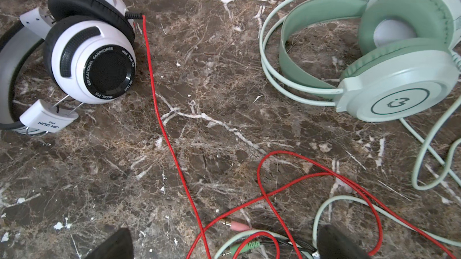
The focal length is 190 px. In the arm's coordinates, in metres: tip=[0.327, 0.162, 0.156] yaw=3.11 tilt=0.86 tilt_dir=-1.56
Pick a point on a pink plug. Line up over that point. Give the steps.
Pink plug: pixel (237, 227)
Going straight down, the gripper lands at: (230, 221)
Gap right in the picture ≈ 0.007 m
Gap up in the picture ≈ -0.005 m
Picture right, in the arm's axes = (cos(yaw), sin(yaw)) = (cos(3.11), sin(3.11)) = (-1.000, 0.032)
Picture up, in the arm's axes = (-sin(yaw), cos(yaw)) = (-0.032, -1.000)
Move = gap right × picture right + gap up × picture up = 0.007 × (-1.000, 0.032) + (-0.005) × (-0.032, -1.000) = (-0.007, 0.005) m
Goal = tip + move = (0.327, 0.162) + (-0.007, 0.005) = (0.320, 0.167) m
Length of the move = √((-0.007)² + 0.005²) = 0.009 m
Lined up before moving (within 0.02 m)? 0.009 < 0.02, so yes
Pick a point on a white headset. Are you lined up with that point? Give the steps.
White headset: pixel (88, 37)
Going straight down, the gripper lands at: (230, 221)
Gap right in the picture ≈ -0.157 m
Gap up in the picture ≈ 0.181 m
Picture right, in the arm's axes = (cos(yaw), sin(yaw)) = (cos(3.11), sin(3.11)) = (-1.000, 0.032)
Picture up, in the arm's axes = (-sin(yaw), cos(yaw)) = (-0.032, -1.000)
Move = gap right × picture right + gap up × picture up = -0.157 × (-1.000, 0.032) + 0.181 × (-0.032, -1.000) = (0.151, -0.186) m
Goal = tip + move = (0.327, 0.162) + (0.151, -0.186) = (0.478, -0.024) m
Length of the move = √(0.151² + (-0.186)²) = 0.240 m
Lined up (within 0.02 m)? 0.240 ≥ 0.02, so no
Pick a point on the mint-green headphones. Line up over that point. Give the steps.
Mint-green headphones: pixel (403, 77)
Going straight down, the gripper lands at: (230, 221)
Gap right in the picture ≈ 0.167 m
Gap up in the picture ≈ 0.121 m
Picture right, in the arm's axes = (cos(yaw), sin(yaw)) = (cos(3.11), sin(3.11)) = (-1.000, 0.032)
Picture up, in the arm's axes = (-sin(yaw), cos(yaw)) = (-0.032, -1.000)
Move = gap right × picture right + gap up × picture up = 0.167 × (-1.000, 0.032) + 0.121 × (-0.032, -1.000) = (-0.171, -0.116) m
Goal = tip + move = (0.327, 0.162) + (-0.171, -0.116) = (0.156, 0.046) m
Length of the move = √((-0.171)² + (-0.116)²) = 0.207 m
Lined up before moving (within 0.02 m)? 0.207 ≥ 0.02, so no
